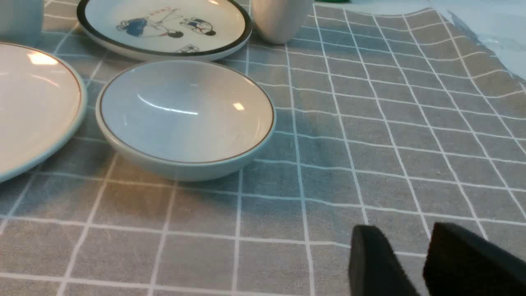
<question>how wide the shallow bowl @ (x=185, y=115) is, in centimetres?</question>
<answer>12.5 centimetres</answer>
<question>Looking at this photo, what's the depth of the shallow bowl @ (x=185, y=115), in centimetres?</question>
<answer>32.5 centimetres</answer>
